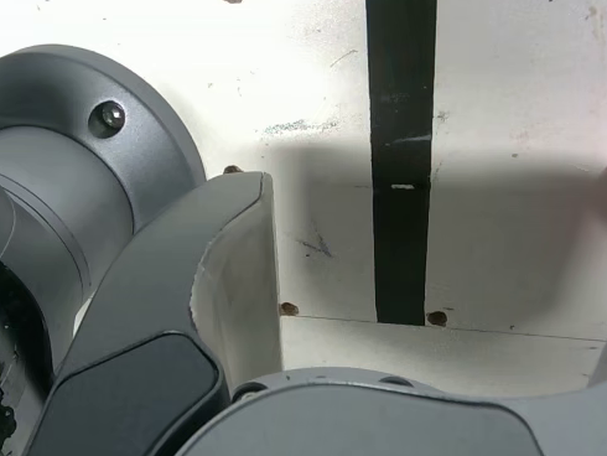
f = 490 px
Question: Kindly provide the distance between the surface at 565,96 and the surface at 533,62. In metres, please. Tell me briefly.
Answer: Just about 0.015 meters.

Question: Need depth of the surface at 565,96 from the camera. In metres, please. Tell me briefly.
Answer: It's roughly 0.149 meters from the lens.

Question: If I'm looking through this camera, how far away is the surface at 271,61 (metres)? Tell me briefly.
Answer: It's about 0.158 meters away.

Question: How much farther from the camera is the surface at 553,382 than the surface at 165,331 (metres)? Tell me briefly.
Answer: Roughly 0.144 meters farther from the camera.

Question: Of the surface at 533,62 and the surface at 160,326, which is a longer way from the camera? Tell me briefly.
Answer: The surface at 533,62 is the more distant one.

Question: What's the 3D distance the surface at 366,60 to the surface at 271,61 (metres)? Tell me briefly.
Answer: About 0.030 meters apart.

Question: i need the depth for the surface at 366,60
In metres, please. Tell me briefly.
Answer: 0.153 meters from the camera.

